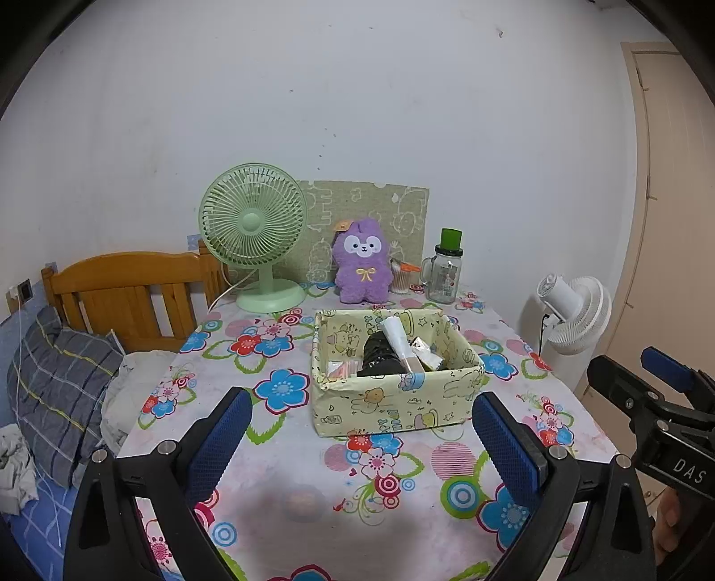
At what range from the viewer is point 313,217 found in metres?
0.692

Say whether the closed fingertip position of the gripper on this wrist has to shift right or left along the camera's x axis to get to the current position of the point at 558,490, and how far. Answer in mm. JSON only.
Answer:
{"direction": "right", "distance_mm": 52}

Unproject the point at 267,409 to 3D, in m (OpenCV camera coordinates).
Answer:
(-0.126, 0.132, 0.342)

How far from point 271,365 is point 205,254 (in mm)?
423

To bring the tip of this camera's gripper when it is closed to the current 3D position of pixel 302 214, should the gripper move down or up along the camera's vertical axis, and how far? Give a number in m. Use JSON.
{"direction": "up", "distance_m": 0.227}

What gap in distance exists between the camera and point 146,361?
1.671 ft

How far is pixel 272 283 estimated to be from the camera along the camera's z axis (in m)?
0.640

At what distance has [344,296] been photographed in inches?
25.68

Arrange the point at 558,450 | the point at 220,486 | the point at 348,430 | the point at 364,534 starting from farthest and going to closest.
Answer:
the point at 348,430, the point at 220,486, the point at 364,534, the point at 558,450

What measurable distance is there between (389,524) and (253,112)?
851 mm

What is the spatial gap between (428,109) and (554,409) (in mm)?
756

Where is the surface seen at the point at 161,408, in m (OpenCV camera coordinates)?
(-0.291, 0.141, 0.307)

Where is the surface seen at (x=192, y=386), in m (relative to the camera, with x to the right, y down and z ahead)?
(-0.259, 0.114, 0.358)

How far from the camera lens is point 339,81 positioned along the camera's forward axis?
1.715ft

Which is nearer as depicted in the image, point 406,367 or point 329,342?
point 406,367

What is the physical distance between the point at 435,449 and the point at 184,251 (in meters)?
0.787

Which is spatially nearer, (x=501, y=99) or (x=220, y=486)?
(x=220, y=486)

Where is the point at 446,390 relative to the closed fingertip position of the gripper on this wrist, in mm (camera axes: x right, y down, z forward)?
(96, 53, 159)

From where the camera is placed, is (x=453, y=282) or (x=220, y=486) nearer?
(x=220, y=486)

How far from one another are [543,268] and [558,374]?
2.110ft

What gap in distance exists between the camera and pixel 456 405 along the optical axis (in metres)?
0.307

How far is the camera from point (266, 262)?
1.766 feet

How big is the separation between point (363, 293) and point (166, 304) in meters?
0.616

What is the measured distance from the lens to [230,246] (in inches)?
18.82

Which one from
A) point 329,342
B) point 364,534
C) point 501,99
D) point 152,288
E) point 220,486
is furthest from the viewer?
point 152,288

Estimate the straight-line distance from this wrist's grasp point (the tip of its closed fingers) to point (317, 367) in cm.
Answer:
16.0

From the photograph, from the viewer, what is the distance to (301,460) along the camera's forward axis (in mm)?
277
